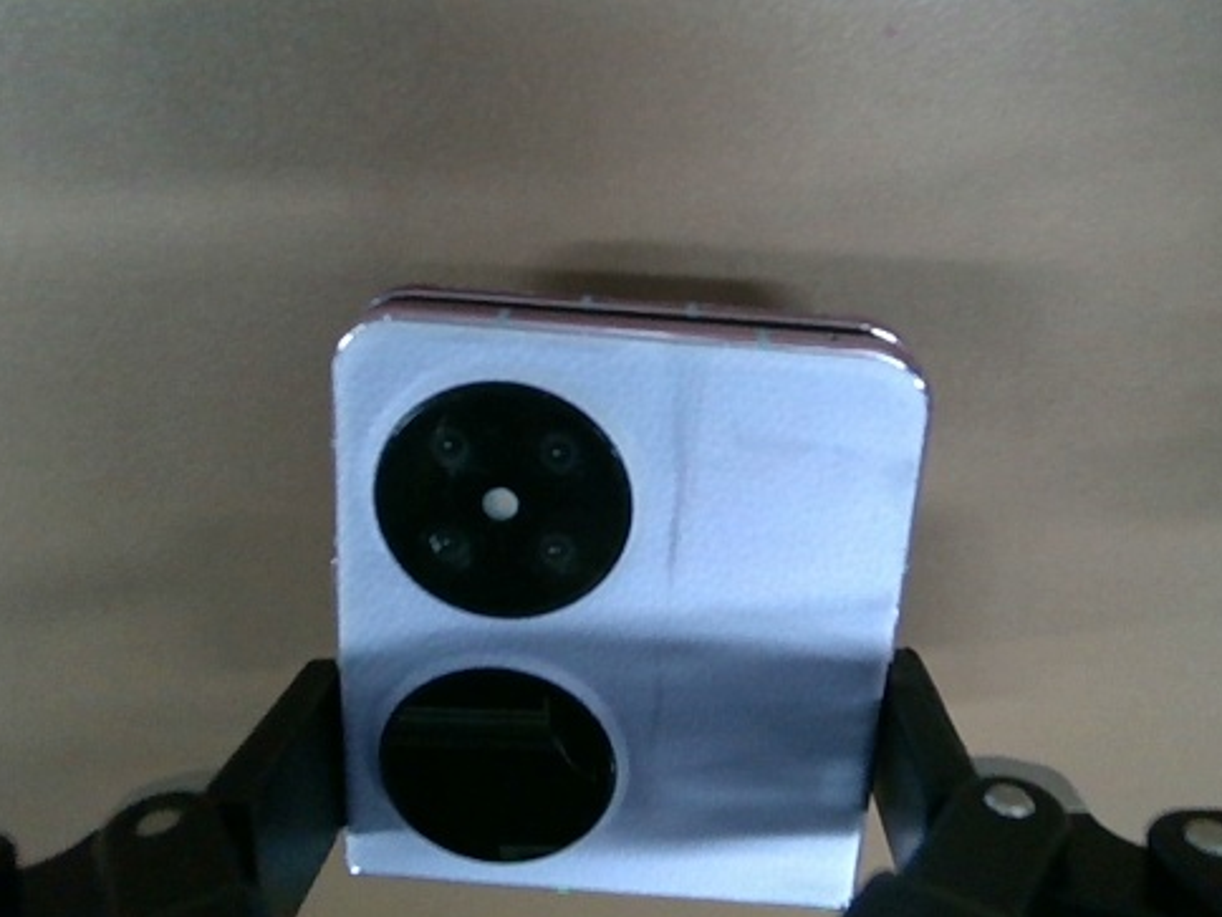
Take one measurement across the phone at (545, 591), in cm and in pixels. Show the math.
Physical span: about 7.0 cm
Edges: (337, 577), (893, 615)
Span in pixels = sqrt((893 - 337)^2 + (615 - 577)^2) = 557 px
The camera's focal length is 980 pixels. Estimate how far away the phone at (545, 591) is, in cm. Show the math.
Distance = focal length * physical span / span in pixels = 980 * 7.0 / 557 = 12.3 cm
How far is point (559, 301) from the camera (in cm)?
12.2
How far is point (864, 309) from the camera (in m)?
0.148
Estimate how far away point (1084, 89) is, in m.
0.137
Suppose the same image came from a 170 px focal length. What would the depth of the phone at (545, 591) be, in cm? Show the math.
Distance = focal length * physical span / span in pixels = 170 * 7.0 / 557 = 2.1 cm
